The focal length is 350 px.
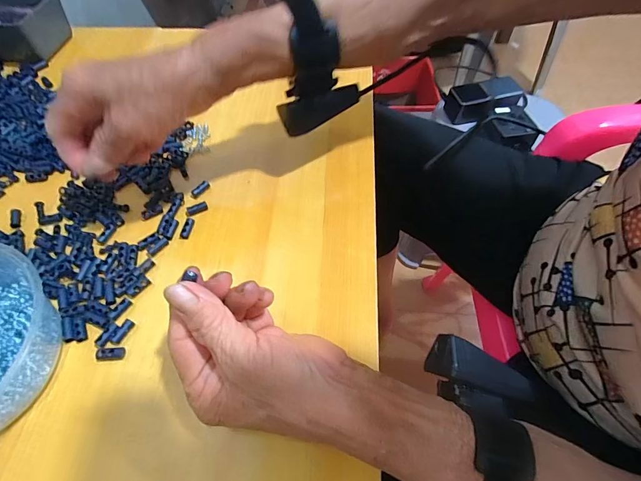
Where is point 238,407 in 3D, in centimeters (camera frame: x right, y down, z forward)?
(-4.4, 8.9, 18.6)

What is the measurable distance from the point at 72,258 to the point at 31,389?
10.7cm

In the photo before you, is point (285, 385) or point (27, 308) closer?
point (285, 385)

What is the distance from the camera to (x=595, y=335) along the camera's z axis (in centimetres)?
27.0

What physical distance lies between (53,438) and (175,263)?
0.140 meters

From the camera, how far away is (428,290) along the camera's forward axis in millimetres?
805

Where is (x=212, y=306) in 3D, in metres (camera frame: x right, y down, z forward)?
(-0.060, 0.036, 0.193)

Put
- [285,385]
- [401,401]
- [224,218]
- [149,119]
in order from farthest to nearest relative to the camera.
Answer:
[224,218] > [149,119] > [401,401] > [285,385]

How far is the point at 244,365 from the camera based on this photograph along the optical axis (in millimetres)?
179

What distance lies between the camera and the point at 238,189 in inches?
13.39

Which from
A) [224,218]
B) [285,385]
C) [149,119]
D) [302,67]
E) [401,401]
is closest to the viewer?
[285,385]

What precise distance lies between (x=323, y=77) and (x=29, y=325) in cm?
29.2

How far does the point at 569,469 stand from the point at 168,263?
317mm

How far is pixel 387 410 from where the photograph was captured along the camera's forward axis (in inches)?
7.69

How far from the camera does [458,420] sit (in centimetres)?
20.9

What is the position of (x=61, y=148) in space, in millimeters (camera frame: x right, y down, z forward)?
(-192, -68, 259)

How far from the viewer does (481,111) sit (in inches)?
25.12

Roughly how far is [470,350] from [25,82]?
0.568m

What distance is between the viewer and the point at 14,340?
25.3 centimetres

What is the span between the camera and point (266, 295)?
21.8 centimetres

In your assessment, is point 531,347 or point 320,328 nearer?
point 320,328

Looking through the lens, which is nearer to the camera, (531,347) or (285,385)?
(285,385)

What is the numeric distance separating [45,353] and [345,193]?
27.0 cm
